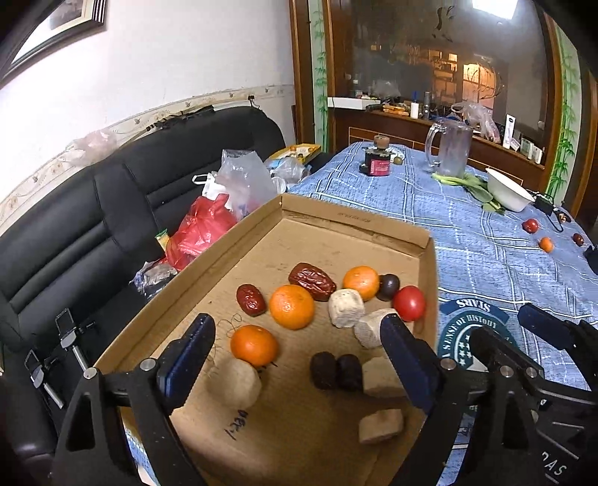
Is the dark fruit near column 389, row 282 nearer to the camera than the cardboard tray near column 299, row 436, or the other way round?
The cardboard tray is closest.
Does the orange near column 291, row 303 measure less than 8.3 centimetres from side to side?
Yes
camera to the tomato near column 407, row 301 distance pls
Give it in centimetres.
Roughly 18.1 centimetres from the viewpoint.
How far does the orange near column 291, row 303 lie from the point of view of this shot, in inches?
6.6 inches, roughly.
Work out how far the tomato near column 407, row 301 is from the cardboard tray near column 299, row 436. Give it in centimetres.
13.9 centimetres or so.
